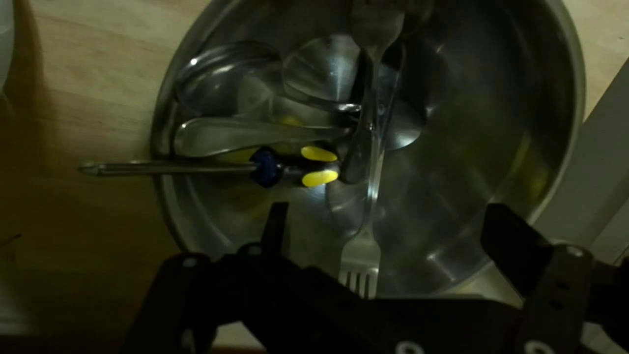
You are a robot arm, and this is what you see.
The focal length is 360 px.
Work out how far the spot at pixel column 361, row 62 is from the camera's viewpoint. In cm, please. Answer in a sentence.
The camera is separated from the spot at pixel column 361, row 62 by 26.0 centimetres.

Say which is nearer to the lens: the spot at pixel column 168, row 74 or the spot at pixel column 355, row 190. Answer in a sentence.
In this photo, of the spot at pixel column 168, row 74 and the spot at pixel column 355, row 190, the one closer to the camera is the spot at pixel column 168, row 74.

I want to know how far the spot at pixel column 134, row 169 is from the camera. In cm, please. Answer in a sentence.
In camera coordinates, the spot at pixel column 134, row 169 has a depth of 15.3 centimetres.

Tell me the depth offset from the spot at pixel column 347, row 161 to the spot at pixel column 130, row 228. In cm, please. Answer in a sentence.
The additional distance from the camera to the spot at pixel column 130, row 228, beyond the spot at pixel column 347, row 161, is 5.1 centimetres.

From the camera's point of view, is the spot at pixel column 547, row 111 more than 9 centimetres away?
yes

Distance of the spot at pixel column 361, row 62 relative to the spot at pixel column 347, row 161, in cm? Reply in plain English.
Straight-line distance, the spot at pixel column 347, row 161 to the spot at pixel column 361, row 62: 7.3 centimetres.

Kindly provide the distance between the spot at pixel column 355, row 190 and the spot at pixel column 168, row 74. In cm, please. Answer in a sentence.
distance from the spot at pixel column 355, row 190 to the spot at pixel column 168, row 74 is roughly 17.6 centimetres

